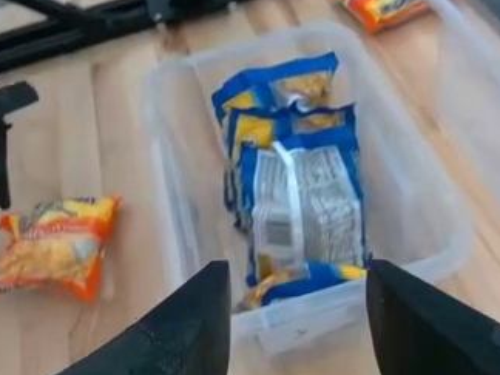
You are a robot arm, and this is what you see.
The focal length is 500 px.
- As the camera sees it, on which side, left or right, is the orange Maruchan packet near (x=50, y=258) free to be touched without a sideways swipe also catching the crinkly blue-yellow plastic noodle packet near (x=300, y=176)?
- Left
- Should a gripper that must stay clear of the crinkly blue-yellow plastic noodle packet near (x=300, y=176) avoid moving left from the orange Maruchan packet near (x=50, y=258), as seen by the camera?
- No
